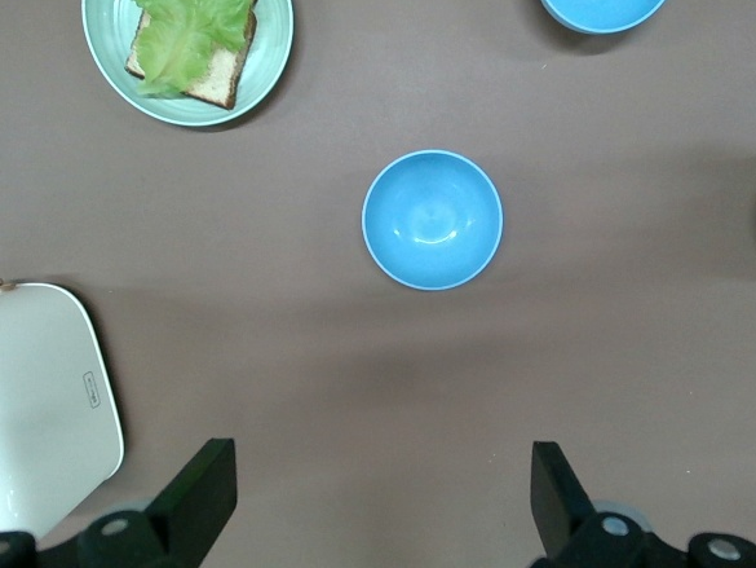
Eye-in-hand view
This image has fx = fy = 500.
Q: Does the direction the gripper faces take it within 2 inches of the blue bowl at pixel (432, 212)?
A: no
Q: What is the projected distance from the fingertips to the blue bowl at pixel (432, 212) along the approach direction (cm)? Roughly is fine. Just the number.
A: 37
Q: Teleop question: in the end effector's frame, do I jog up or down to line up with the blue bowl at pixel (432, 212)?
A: up
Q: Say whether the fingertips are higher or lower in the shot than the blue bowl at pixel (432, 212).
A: lower
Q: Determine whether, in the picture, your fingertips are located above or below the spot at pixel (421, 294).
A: below
